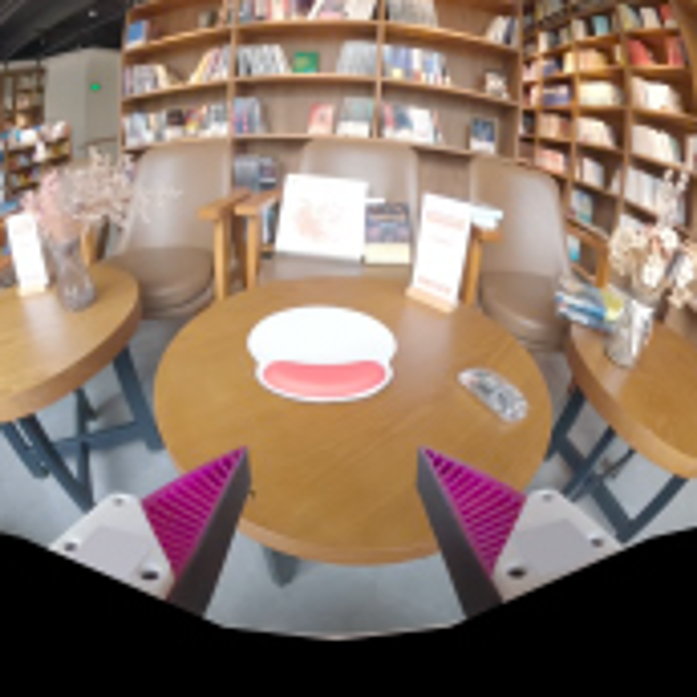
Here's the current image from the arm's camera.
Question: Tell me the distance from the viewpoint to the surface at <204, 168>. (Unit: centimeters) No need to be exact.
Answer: Seen from the camera, the surface at <204, 168> lies at a depth of 117 centimeters.

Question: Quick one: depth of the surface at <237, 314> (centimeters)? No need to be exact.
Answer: From where the picture was taken, the surface at <237, 314> is about 63 centimeters away.

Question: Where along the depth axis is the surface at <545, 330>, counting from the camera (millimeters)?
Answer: The range from the camera to the surface at <545, 330> is 898 millimeters.

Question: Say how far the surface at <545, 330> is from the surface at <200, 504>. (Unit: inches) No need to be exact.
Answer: The surface at <545, 330> and the surface at <200, 504> are 40 inches apart.

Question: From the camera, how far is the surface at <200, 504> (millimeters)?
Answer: Measured from the camera, the surface at <200, 504> is 101 millimeters away.

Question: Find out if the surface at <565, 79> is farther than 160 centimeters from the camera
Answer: yes

